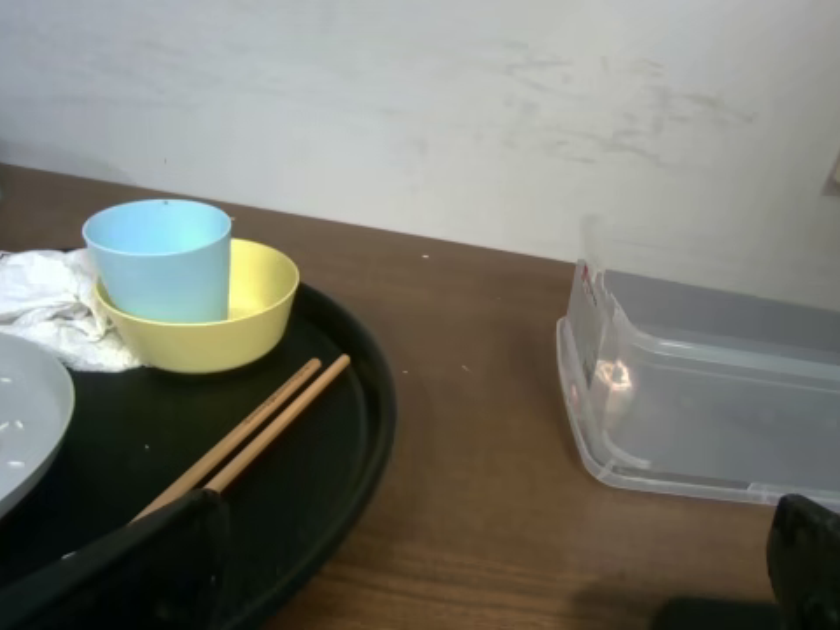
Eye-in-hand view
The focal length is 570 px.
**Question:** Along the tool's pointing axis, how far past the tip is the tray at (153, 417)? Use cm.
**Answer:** 19.6 centimetres

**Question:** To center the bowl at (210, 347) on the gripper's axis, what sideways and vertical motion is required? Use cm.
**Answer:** 17.3 centimetres left, then 9.0 centimetres down

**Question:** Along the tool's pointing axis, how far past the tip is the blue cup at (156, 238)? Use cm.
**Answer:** 27.1 centimetres

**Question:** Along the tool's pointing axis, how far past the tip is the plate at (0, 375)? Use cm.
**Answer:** 20.2 centimetres

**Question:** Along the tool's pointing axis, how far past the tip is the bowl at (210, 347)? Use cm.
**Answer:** 22.9 centimetres

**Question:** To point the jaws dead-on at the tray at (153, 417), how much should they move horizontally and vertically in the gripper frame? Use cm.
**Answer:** 19.7 centimetres left, then 11.7 centimetres down

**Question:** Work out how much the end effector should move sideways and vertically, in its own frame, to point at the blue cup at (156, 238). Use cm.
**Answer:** 21.7 centimetres left, then 3.5 centimetres down

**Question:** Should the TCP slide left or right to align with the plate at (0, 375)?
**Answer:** left

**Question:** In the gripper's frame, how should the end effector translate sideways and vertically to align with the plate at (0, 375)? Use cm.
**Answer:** 28.2 centimetres left, then 9.4 centimetres down

